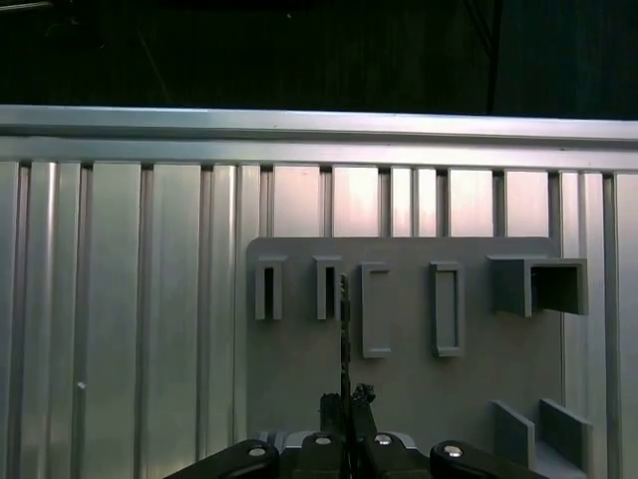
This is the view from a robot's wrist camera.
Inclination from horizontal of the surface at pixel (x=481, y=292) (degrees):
1
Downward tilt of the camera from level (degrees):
86
